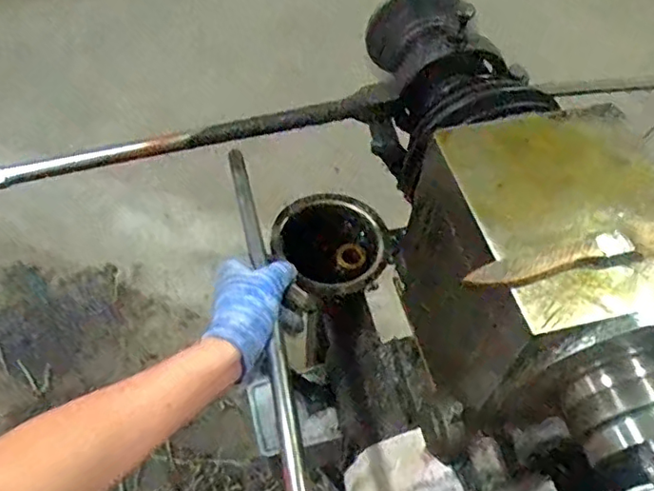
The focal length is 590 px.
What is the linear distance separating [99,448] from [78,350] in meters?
1.106

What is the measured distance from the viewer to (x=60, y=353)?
1409 millimetres

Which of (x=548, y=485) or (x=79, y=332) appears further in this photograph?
(x=79, y=332)

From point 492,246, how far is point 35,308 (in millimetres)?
1391

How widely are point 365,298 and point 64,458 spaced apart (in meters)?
0.360

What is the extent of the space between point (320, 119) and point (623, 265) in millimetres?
305

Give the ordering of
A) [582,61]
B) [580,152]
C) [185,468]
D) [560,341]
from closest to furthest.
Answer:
[560,341] → [580,152] → [185,468] → [582,61]

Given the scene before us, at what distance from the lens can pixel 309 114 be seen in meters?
0.562

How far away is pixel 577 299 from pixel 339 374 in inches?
15.06

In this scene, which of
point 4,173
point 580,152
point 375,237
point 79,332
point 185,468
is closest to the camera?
point 580,152

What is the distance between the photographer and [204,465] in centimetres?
128.3

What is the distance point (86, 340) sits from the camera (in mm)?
1423

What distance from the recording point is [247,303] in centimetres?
50.0

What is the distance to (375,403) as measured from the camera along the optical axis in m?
0.649

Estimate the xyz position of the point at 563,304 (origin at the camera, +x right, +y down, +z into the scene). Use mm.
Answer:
(142, 36, 356)

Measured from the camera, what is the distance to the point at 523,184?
423 millimetres

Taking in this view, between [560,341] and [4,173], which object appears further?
[4,173]

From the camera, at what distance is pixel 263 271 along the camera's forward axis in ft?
1.687

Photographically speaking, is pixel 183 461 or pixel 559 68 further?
pixel 559 68

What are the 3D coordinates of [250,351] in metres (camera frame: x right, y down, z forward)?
(-0.064, 0.089, 0.496)

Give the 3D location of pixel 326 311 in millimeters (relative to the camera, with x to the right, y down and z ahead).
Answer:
(0, 75, 676)

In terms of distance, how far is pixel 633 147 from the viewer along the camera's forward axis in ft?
1.442

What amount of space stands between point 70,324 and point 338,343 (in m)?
0.991
